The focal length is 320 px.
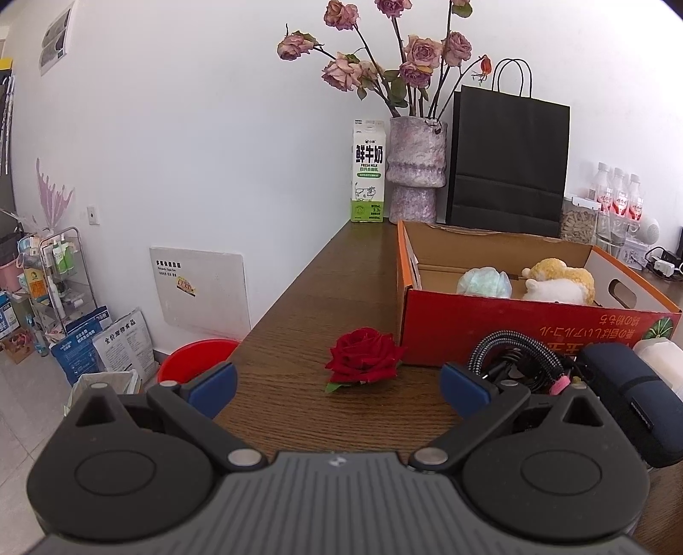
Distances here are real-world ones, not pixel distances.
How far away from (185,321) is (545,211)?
121.7 cm

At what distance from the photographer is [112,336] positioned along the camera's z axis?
1.03m

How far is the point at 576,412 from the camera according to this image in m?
0.07

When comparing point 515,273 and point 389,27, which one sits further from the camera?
point 389,27

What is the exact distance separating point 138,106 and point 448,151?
1.01 metres

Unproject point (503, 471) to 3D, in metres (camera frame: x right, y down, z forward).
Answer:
(0.033, 0.038, 0.050)

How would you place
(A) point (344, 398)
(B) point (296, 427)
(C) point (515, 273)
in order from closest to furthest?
1. (B) point (296, 427)
2. (A) point (344, 398)
3. (C) point (515, 273)

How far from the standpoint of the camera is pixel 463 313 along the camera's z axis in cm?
22.5

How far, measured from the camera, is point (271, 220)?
874 millimetres

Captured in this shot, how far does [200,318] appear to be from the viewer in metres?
1.10

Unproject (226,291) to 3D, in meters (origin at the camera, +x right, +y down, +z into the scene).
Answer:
(-0.375, 0.019, 1.019)

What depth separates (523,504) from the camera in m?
0.04

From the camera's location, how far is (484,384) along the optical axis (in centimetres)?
10.2

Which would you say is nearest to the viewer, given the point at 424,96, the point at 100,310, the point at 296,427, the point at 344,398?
the point at 296,427

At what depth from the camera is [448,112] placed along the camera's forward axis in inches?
24.77

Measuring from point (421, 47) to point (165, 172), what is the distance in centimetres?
85.8

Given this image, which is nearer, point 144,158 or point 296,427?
point 296,427

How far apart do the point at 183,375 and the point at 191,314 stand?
0.24 metres

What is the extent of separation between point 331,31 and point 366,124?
295 millimetres

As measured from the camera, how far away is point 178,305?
111.2 cm

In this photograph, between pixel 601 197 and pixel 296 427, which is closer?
pixel 296 427

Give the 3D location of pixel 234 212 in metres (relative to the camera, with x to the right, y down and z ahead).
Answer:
(-0.309, -0.216, 0.895)

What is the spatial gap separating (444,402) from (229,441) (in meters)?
0.20
